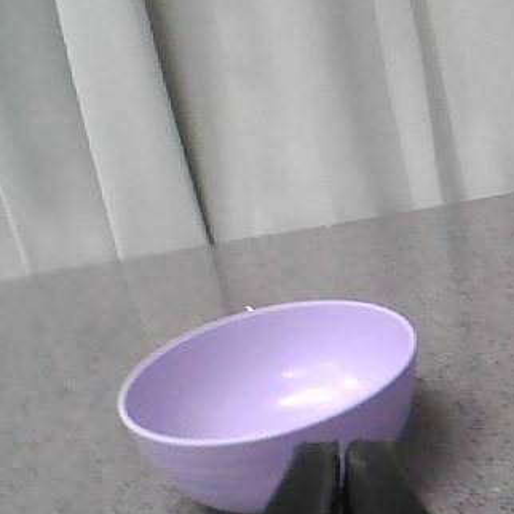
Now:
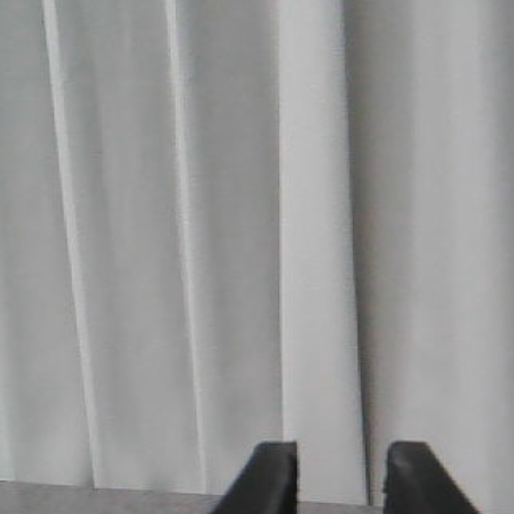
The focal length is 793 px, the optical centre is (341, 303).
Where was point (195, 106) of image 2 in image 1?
out of view
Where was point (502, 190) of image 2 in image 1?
out of view
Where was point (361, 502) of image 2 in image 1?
[200, 242]
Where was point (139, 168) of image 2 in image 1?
out of view
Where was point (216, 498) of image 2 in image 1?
[42, 274]
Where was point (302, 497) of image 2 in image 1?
[137, 251]
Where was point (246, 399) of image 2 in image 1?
[48, 154]
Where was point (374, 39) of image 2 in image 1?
out of view
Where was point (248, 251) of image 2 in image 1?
out of view
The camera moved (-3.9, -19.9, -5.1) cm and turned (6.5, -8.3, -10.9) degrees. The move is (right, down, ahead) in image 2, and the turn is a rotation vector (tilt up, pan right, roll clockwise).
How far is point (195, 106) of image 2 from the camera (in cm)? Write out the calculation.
In image 1: out of view, so can't triangulate
Estimated depth ~ 76.9 cm
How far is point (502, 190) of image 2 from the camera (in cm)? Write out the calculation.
In image 1: out of view, so can't triangulate
Estimated depth ~ 75.9 cm
